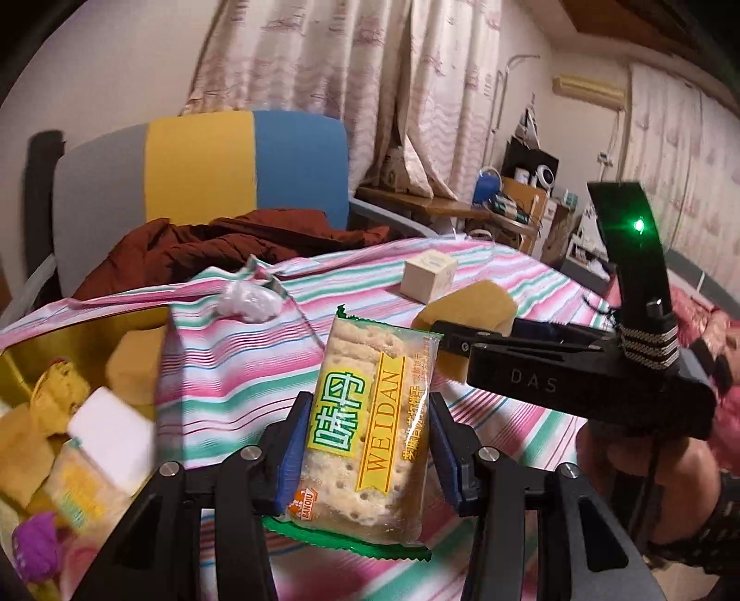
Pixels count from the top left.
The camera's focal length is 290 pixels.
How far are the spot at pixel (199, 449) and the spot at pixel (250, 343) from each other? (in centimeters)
12.3 centimeters
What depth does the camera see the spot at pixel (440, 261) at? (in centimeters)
42.0 centimeters
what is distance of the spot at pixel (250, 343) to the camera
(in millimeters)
266 millimeters
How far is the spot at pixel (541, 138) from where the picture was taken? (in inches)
80.7 inches
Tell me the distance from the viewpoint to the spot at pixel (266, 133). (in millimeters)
765 millimeters
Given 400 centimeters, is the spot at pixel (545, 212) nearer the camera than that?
yes
